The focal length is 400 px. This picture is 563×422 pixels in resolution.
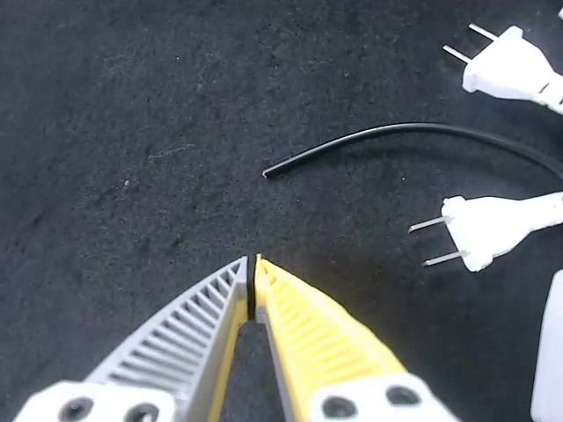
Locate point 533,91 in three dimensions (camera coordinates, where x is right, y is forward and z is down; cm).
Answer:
(8.7, 13.3, -3.8)

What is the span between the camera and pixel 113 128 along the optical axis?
0.179 m

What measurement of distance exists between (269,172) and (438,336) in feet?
0.275

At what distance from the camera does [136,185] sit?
17.0 cm

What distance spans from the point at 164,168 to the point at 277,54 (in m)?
0.068

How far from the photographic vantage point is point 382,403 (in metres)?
0.072

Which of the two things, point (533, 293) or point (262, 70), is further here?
point (262, 70)

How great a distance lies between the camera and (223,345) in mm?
98

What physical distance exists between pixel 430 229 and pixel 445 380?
4.9 centimetres

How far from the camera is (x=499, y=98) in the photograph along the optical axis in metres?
0.146

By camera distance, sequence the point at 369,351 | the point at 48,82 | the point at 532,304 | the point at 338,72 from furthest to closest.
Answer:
the point at 48,82 → the point at 338,72 → the point at 532,304 → the point at 369,351

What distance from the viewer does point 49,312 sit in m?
0.166

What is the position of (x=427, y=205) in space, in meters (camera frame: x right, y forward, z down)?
(0.056, 0.144, 0.000)

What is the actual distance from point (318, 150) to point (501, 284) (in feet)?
0.256

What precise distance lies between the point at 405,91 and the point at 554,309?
9.0cm

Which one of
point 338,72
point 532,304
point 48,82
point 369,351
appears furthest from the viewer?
point 48,82

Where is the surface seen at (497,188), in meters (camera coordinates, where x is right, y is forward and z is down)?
(0.078, 0.140, -0.006)

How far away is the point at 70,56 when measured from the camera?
193mm

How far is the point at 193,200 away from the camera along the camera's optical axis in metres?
0.163

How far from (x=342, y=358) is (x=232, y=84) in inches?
4.85

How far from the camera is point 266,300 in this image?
11.2 cm

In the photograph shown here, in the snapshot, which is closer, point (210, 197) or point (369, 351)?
point (369, 351)

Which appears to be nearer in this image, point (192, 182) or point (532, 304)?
point (532, 304)
